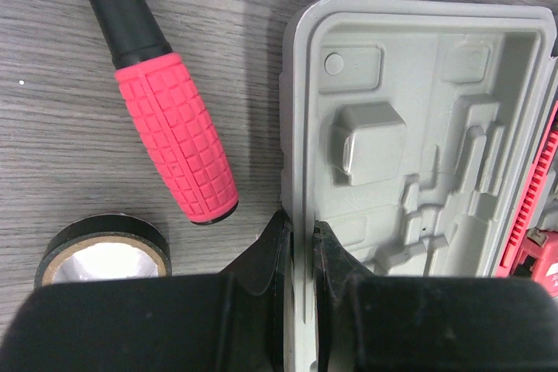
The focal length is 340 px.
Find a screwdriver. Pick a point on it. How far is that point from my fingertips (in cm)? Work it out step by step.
Where the fingertips would meet: at (303, 228), depth ≈ 14.9 cm
Screwdriver: at (166, 106), depth ≈ 9.6 cm
Forward = object depth - fingertip depth = 9.6 - 14.9 = -5.3 cm
Right of the fingertips ≈ -3.8 cm
Down from the fingertips ≈ -4.1 cm
Distance = √(forward² + right² + down²) = √((-5.3)² + (-3.8)² + (-4.1)²) = 7.7 cm
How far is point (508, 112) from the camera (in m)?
0.162
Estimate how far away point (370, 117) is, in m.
0.132
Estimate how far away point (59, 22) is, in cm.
9.4
